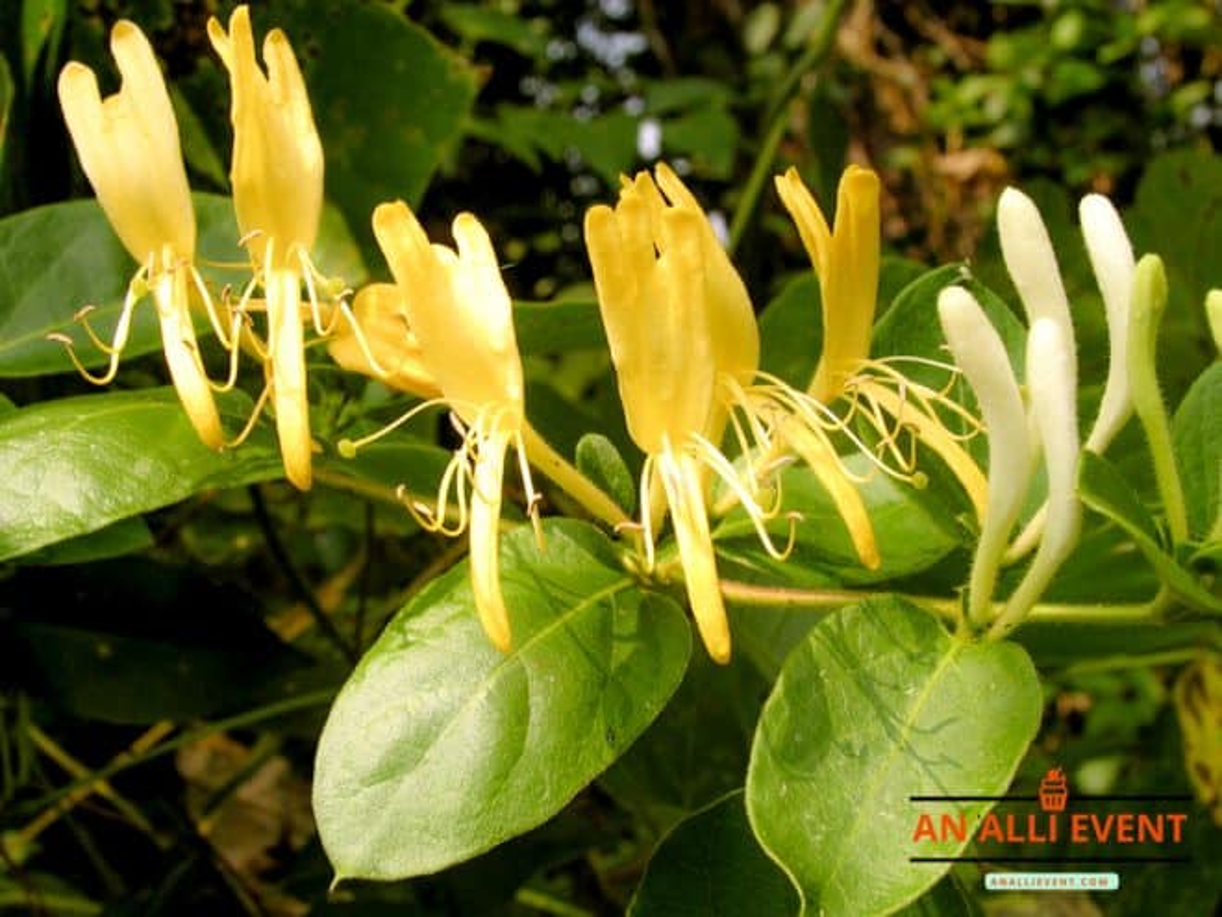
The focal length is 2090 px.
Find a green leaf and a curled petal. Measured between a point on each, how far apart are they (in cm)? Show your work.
Green leaf: at (493, 710), depth ≈ 14.8 cm
Curled petal: at (132, 149), depth ≈ 15.8 cm
Offset across the image ≈ 5.0 cm
Depth offset = 15.8 - 14.8 = 1.0 cm
Straight-line distance = √(offset across the image² + depth offset²) = √(5.0² + 1.0²) = 5.1 cm
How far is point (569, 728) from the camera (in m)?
0.149
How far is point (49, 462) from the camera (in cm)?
15.8
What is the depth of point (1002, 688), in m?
0.151
